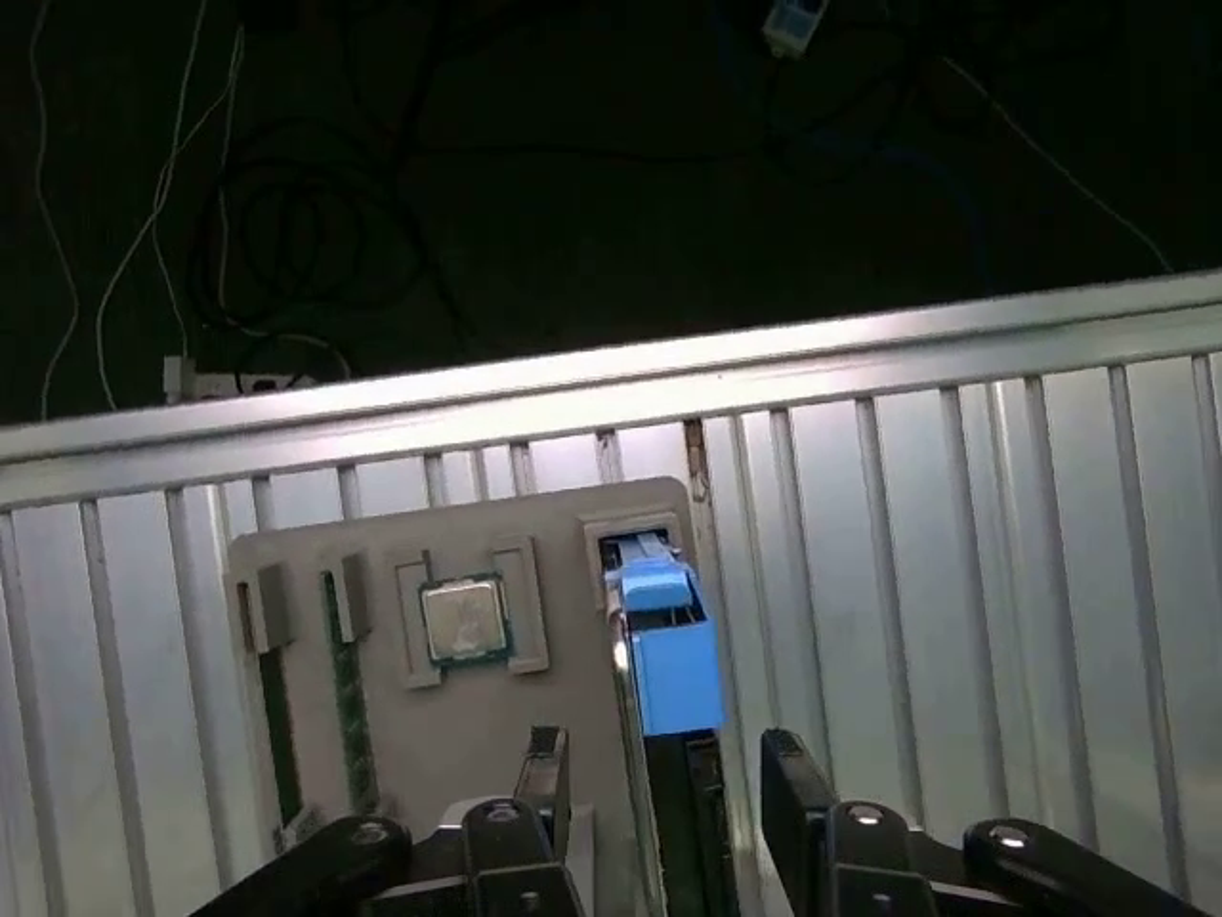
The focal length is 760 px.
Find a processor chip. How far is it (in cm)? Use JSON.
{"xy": [464, 616], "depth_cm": 32.4}
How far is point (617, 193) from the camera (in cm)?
118.2
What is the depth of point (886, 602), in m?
0.349
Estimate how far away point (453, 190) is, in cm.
117.8
